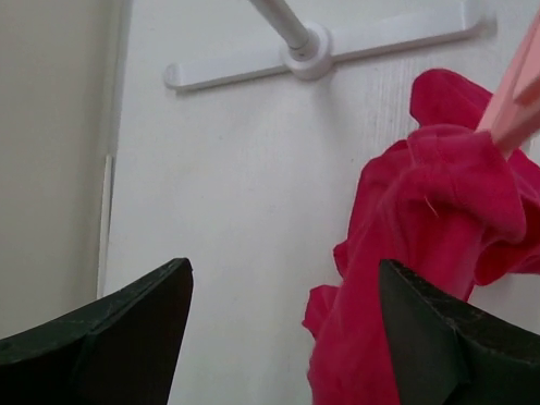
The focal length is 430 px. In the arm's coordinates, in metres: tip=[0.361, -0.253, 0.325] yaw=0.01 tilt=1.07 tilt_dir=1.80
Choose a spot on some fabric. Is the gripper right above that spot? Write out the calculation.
Fabric: at (449, 209)
Spot straight below the gripper: (405, 277)
Offset right in the image: about 0.055 m
Offset up in the image: about 0.021 m
Image right, in the arm's axes = (cos(yaw), sin(yaw)) = (cos(0.01), sin(0.01)) = (1.000, 0.010)
Image up, in the arm's axes = (-sin(yaw), cos(yaw)) = (-0.010, 1.000)
Move = offset right * image right + offset up * image up = 0.055 * (1.000, 0.010) + 0.021 * (-0.010, 1.000) = (0.055, 0.022) m
Target = tip + move = (0.361, -0.253) + (0.055, 0.022) = (0.416, -0.231) m
Distance to move = sqrt(0.055^2 + 0.022^2) = 0.059 m
Lined up (within 0.02 m)? 0.059 >= 0.02, so no
